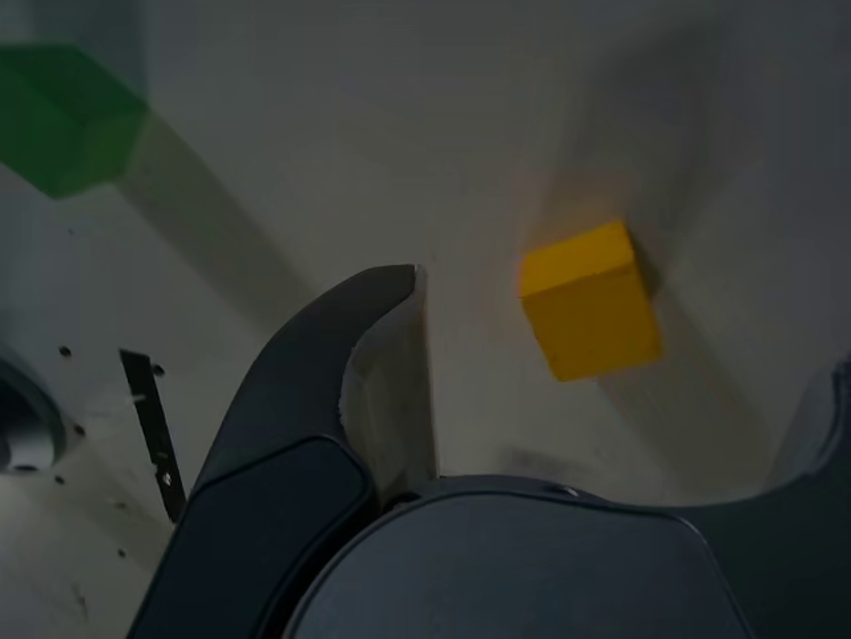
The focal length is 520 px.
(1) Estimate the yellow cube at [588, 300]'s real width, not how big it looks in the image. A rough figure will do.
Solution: About 4 centimeters
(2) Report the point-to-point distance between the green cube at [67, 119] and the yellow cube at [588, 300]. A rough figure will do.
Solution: About 20 centimeters
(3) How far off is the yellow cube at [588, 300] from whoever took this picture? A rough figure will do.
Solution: About 18 centimeters
